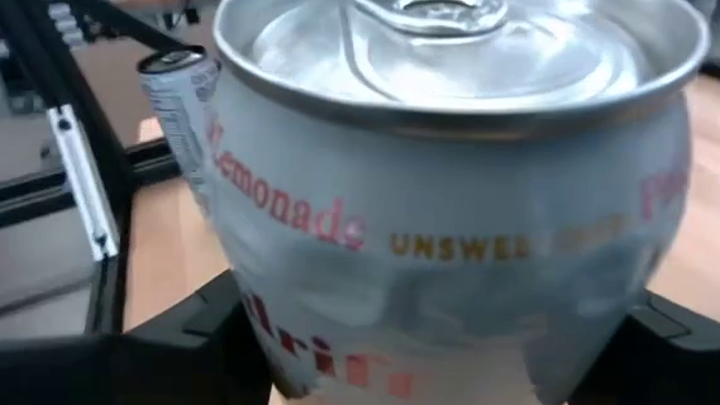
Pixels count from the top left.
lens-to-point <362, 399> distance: 7cm
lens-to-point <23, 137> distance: 204cm
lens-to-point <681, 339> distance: 6cm
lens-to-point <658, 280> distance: 30cm
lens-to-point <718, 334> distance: 6cm
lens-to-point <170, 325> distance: 6cm
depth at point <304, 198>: 6cm
